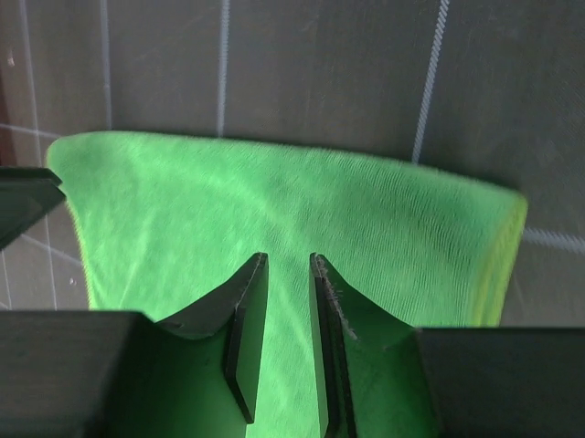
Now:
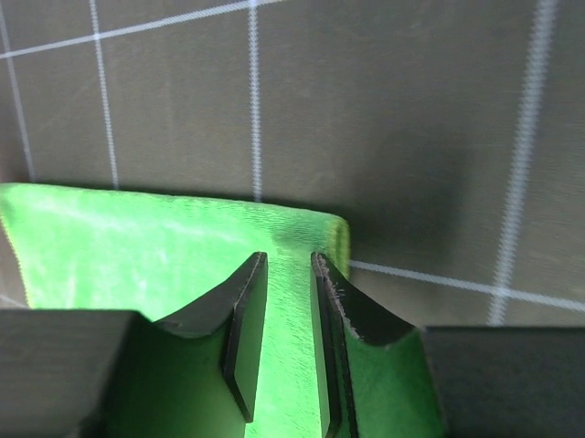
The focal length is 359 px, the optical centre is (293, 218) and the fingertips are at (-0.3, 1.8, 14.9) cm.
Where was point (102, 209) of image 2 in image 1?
[202, 160]
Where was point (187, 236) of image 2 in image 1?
[309, 195]
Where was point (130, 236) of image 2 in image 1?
[232, 191]
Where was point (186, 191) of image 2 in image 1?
[316, 141]
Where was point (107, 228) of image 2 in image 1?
[203, 181]
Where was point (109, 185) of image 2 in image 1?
[212, 131]
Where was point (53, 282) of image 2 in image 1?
[119, 238]
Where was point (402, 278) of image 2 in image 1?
out of view
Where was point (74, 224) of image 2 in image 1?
[159, 175]
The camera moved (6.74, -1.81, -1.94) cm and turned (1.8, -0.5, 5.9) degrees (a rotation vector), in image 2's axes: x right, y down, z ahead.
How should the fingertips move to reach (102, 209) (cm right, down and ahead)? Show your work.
In image 1: (202, 160)
Lens distortion: small
Without the rotation = (202, 160) rotated by (-1.8, 0.5, -5.9) degrees = (201, 181)
Shift in x = 201 − 102 = 99 px
Pixels from centre = 201 − 293 = -92 px
Depth = (focal length × move right − pixels from centre × move ahead) / shift = (359 × 6.74 − (-92) × (-1.94)) / 99 = (2419.66 − 178.48) / 99 = 2241.18 / 99 = 22.6 cm
Right of the camera = (x − centre x) × depth / focal length = (102 − 293) × 22.6 / 359 = -12.0 cm
Down from the camera = (y − centre y) × depth / focal length = (209 − 218) × 22.6 / 359 = -0.6 cm
From the fingertips = (right, down, depth) − fingertips = (-12.0, -0.6, 22.6) − (-0.3, 1.8, 14.9) = (-11.7, -2.4, 7.7) cm
If I closed now, would that point be between the fingertips? no
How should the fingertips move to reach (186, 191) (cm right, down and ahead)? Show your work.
In image 1: (316, 141)
Lens distortion: small
Without the rotation = (316, 141) rotated by (-1.8, 0.5, -5.9) degrees = (312, 151)
Shift in x = 312 − 186 = 126 px
Pixels from centre = 312 − 293 = 19 px
Depth = (focal length × move right − pixels from centre × move ahead) / shift = (359 × 6.74 − 19 × (-1.94)) / 126 = (2419.66 − (-36.86)) / 126 = 2456.52 / 126 = 19.5 cm
Right of the camera = (x − centre x) × depth / focal length = (186 − 293) × 19.5 / 359 = -5.8 cm
Down from the camera = (y − centre y) × depth / focal length = (191 − 218) × 19.5 / 359 = -1.5 cm
From the fingertips = (right, down, depth) − fingertips = (-5.8, -1.5, 19.5) − (-0.3, 1.8, 14.9) = (-5.5, -3.3, 4.6) cm
If I closed now, would that point be between the fingertips? no
